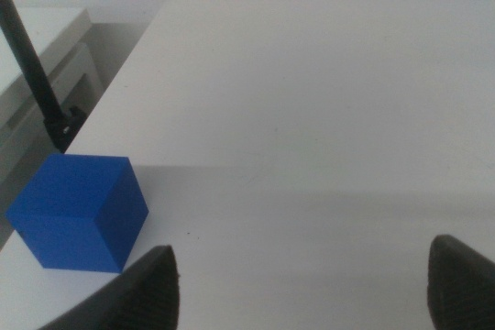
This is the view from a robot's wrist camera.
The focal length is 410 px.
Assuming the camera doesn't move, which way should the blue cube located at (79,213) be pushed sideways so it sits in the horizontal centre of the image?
right

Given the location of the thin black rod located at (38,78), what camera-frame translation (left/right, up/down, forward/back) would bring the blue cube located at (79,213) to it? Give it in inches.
left 5.4, up 4.3 and forward 7.3

